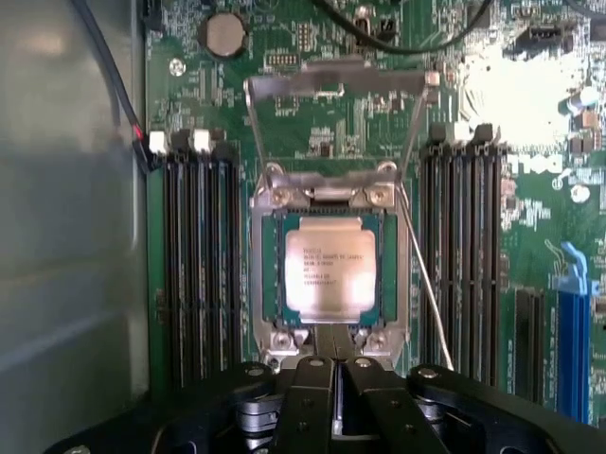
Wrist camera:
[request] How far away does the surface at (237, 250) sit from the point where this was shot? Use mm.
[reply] It's 183 mm away.
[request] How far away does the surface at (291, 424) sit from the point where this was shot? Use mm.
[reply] It's 77 mm away.
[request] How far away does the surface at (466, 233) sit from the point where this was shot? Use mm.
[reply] It's 176 mm away.
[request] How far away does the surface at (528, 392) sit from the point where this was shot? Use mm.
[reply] It's 176 mm away.
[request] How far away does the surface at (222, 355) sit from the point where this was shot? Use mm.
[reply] It's 185 mm away.
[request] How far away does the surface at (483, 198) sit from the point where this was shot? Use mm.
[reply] It's 175 mm away.
